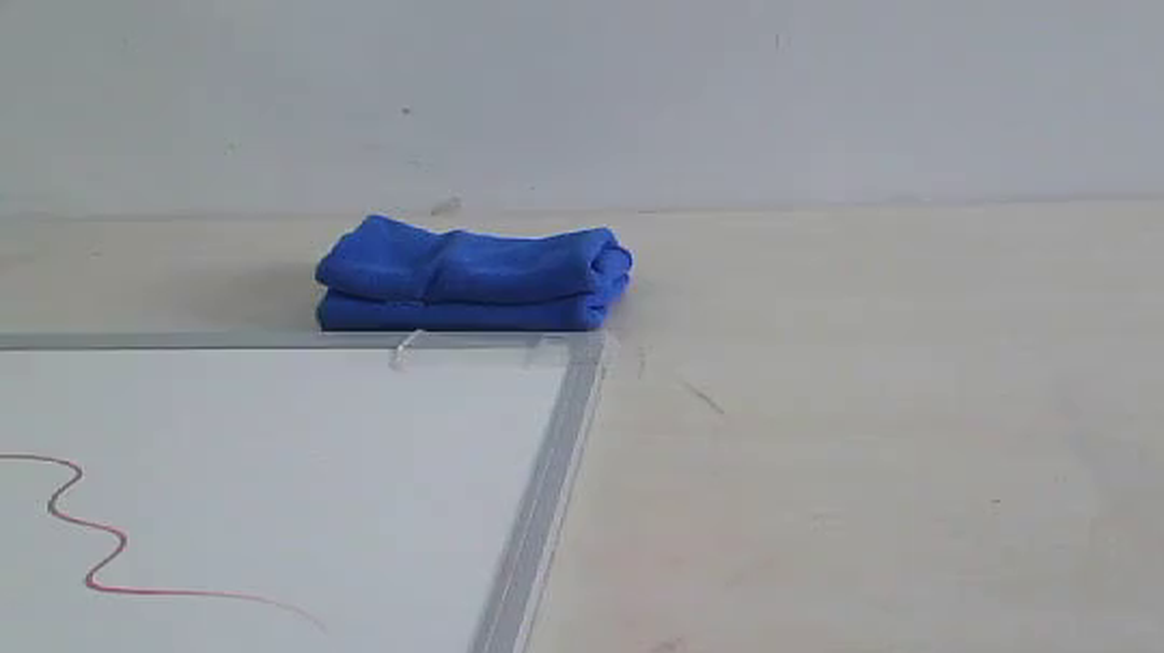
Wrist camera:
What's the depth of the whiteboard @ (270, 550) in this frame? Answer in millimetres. about 422 millimetres
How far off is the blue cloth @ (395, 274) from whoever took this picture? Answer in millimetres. about 545 millimetres
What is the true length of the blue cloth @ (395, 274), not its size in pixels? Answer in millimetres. about 158 millimetres
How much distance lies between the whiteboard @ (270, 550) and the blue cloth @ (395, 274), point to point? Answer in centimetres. about 18.1 centimetres
